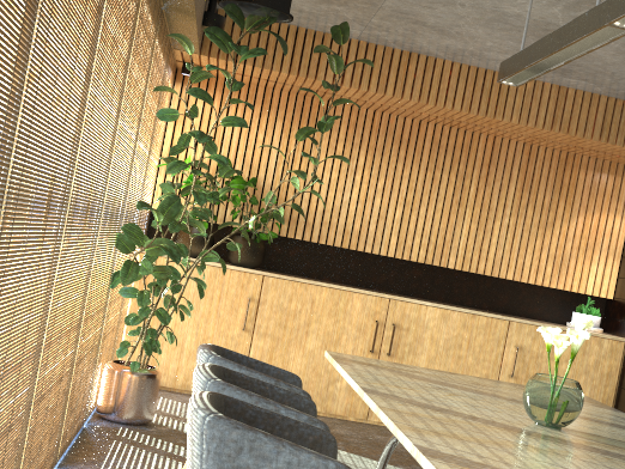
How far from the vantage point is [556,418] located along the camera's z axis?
493 cm

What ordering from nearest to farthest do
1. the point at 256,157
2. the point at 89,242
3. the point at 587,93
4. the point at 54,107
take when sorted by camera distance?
the point at 54,107
the point at 89,242
the point at 587,93
the point at 256,157

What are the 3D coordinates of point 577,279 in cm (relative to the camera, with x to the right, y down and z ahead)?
(279, 47, 1102)

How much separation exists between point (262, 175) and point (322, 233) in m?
0.84

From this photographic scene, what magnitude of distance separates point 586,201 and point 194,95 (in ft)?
17.0

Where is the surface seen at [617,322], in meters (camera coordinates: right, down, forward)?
(3.17, 0.91, 10.83)

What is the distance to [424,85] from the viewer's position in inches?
382

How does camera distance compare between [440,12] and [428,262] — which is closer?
[440,12]

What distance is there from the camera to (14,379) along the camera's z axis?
13.9 ft

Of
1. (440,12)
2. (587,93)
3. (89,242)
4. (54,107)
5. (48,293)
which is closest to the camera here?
(54,107)

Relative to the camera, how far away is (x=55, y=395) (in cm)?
566

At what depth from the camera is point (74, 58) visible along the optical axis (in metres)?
4.31

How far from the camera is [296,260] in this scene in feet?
35.9

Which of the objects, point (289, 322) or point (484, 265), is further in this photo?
point (484, 265)

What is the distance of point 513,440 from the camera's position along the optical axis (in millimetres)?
4345

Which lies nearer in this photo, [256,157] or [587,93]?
[587,93]

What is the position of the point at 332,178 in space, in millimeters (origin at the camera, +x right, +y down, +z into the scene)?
(204, -559, 10781)

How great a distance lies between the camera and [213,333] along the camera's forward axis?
33.1 ft

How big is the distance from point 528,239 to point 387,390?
6.03 metres

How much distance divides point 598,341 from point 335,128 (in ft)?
11.1

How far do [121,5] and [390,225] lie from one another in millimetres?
5734

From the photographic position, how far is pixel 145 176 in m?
9.22

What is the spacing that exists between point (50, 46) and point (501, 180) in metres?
7.73
